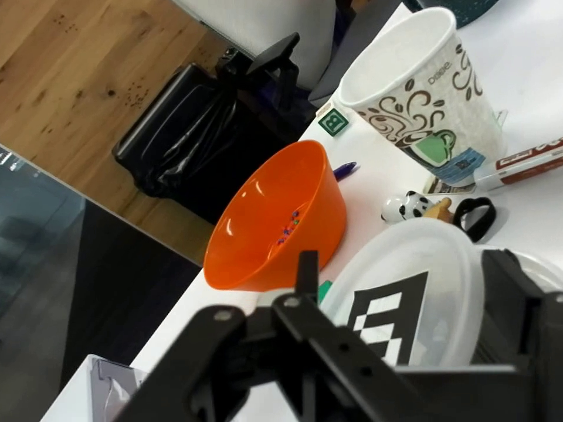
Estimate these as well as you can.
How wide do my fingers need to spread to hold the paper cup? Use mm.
82 mm
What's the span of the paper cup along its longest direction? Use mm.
121 mm
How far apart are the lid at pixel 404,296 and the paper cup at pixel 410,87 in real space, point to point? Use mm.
139 mm
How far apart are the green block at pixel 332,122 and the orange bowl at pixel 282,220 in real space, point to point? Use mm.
153 mm
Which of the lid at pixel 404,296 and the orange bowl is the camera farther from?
The orange bowl
